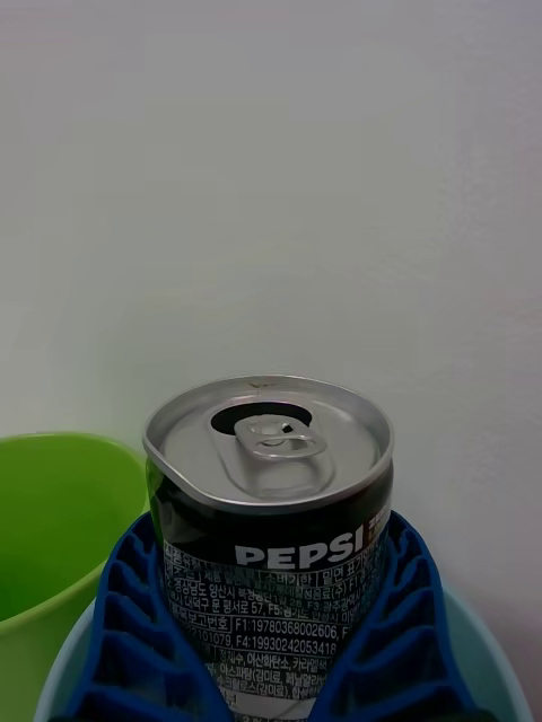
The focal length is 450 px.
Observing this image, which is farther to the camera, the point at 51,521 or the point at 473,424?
the point at 51,521

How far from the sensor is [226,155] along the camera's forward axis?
0.218 meters

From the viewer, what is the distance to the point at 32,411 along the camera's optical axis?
1.238 ft

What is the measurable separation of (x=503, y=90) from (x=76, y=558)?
0.371 meters

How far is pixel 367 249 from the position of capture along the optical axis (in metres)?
0.199

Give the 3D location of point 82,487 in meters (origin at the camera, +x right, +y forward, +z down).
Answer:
(-0.131, 0.316, 0.089)

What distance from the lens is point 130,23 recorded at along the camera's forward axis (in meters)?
0.221

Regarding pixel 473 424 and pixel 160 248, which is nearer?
pixel 473 424

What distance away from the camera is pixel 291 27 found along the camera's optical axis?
0.608 feet

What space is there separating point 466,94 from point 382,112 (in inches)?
1.25

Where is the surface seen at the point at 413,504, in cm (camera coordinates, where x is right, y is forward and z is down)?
(7.6, 22.7, 7.2)

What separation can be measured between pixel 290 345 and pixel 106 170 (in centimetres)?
15.0

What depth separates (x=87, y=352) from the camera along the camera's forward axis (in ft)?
1.046

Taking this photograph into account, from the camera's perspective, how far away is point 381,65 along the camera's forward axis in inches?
6.85

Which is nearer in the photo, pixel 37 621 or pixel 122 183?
pixel 37 621

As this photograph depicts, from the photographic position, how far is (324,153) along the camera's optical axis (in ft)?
0.639

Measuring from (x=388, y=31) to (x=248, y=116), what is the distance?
0.223ft
